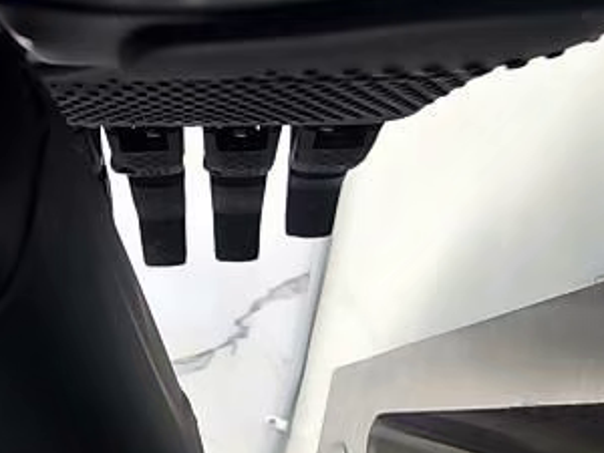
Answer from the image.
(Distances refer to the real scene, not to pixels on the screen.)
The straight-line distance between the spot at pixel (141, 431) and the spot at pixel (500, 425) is 116 millimetres.
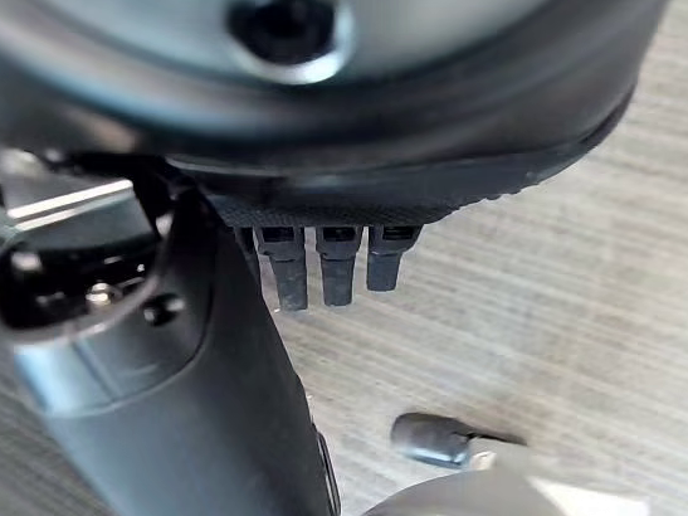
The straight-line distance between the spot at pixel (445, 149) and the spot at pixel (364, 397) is 663 millimetres.
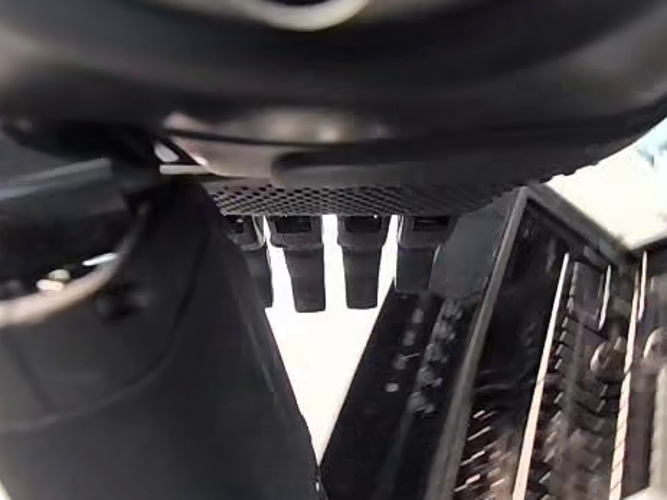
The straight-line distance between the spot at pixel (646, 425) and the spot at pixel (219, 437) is 527 millimetres.
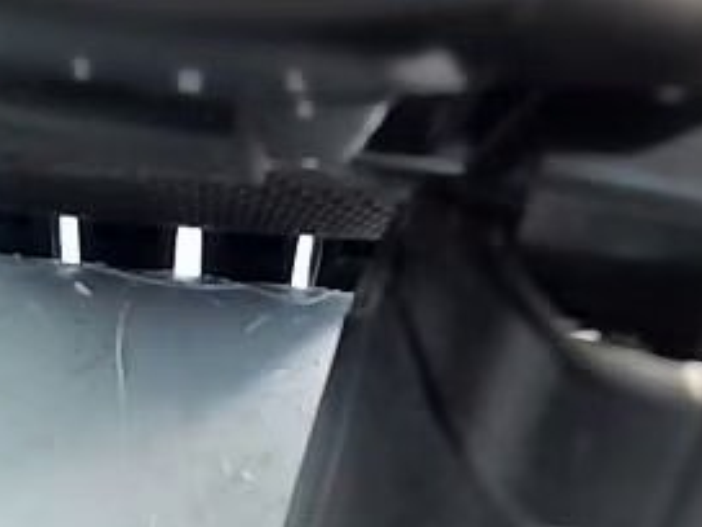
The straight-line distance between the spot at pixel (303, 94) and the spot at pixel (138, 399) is 41 millimetres.
